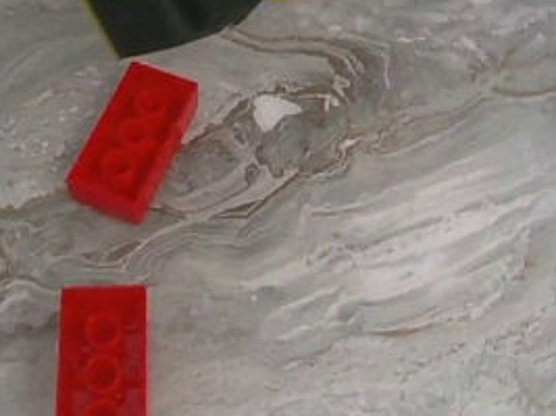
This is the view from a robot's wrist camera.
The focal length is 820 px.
**Question:** Can the hand, opened 2 cm, get around the lego seen at <115, 179>?
**Answer:** No

**Question:** What's your best estimate of how long the lego seen at <115, 179> is? Answer in cm. Digits only.
**Answer:** 6.7

**Question:** camera to the lego seen at <115, 179> distance pls
Answer in cm. Digits only.
**Answer:** 32.9

